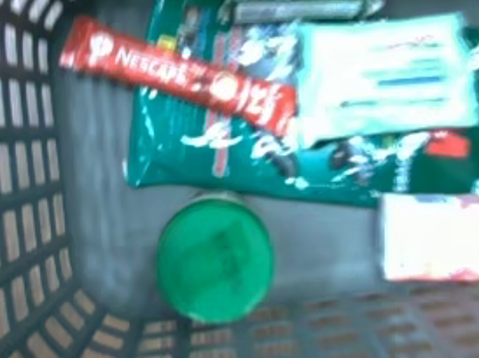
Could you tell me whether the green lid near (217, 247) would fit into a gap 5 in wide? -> Yes
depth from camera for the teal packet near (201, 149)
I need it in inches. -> 14.9
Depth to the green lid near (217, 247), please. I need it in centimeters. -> 31.1
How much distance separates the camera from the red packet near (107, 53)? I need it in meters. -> 0.368
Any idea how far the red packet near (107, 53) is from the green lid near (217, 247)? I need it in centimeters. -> 14.7
